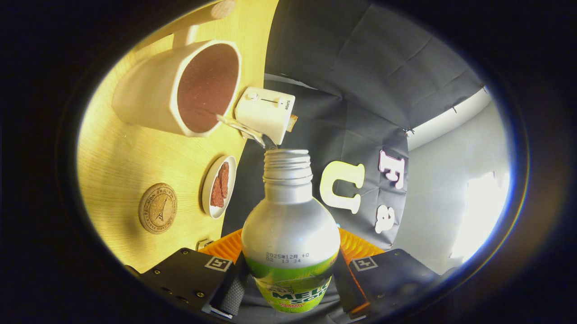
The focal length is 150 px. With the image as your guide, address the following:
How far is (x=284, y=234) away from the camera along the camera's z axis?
7.2cm

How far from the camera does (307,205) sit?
85mm

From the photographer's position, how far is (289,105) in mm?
348

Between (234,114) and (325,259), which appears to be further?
(234,114)

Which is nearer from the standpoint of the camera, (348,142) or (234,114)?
(234,114)

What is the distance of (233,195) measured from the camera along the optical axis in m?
0.599

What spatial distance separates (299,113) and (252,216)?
31.65 inches

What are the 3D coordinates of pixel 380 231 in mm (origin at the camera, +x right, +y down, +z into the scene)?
(618, 508, 807)

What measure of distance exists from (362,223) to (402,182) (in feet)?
1.839

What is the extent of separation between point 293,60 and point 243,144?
627 mm

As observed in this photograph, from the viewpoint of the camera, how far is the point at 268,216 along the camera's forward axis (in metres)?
0.080

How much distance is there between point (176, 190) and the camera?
17.3 centimetres

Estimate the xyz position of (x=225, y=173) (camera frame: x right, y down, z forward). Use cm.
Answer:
(-16.3, 1.5, 33.6)

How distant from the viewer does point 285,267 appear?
6.6 centimetres

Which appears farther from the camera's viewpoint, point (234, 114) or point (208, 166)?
point (234, 114)

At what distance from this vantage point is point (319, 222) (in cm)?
8.0

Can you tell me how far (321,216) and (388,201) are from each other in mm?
1060

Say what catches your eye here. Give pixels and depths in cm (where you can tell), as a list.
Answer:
- round cork coaster (157, 208)
- bottle (290, 238): 7.0 cm
- wooden table (121, 157)
- white boxy appliance (265, 114): 35.1 cm
- cup (180, 90)
